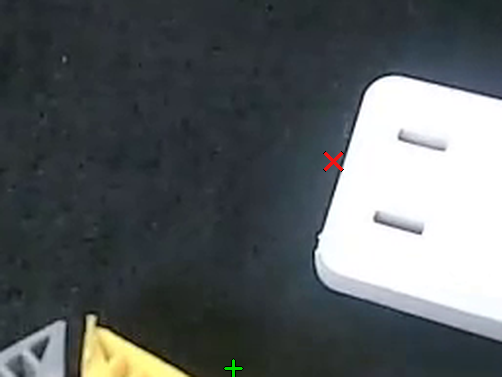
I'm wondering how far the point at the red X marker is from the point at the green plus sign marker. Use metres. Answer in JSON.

{"result_m": 0.036}

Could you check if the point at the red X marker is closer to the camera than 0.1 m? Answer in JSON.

{"result": false}

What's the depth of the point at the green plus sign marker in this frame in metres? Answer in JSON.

{"result_m": 0.139}

